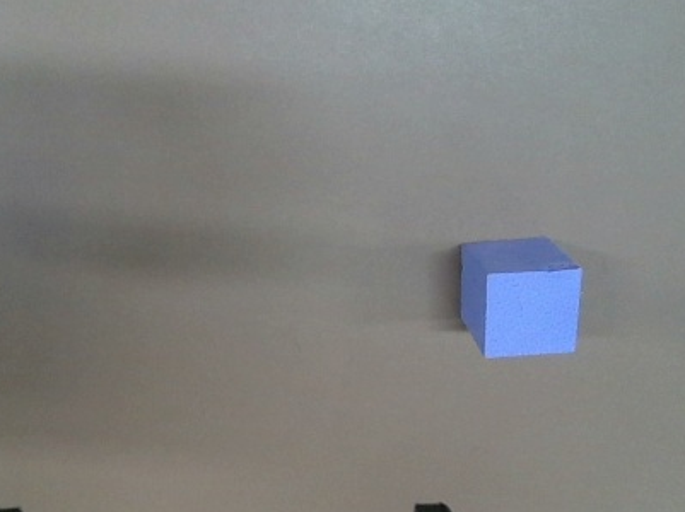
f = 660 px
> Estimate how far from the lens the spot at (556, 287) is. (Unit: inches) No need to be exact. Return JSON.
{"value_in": 17}
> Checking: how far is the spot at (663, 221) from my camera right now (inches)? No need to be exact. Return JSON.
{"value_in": 19}
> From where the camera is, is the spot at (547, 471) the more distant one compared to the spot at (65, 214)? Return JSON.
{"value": true}
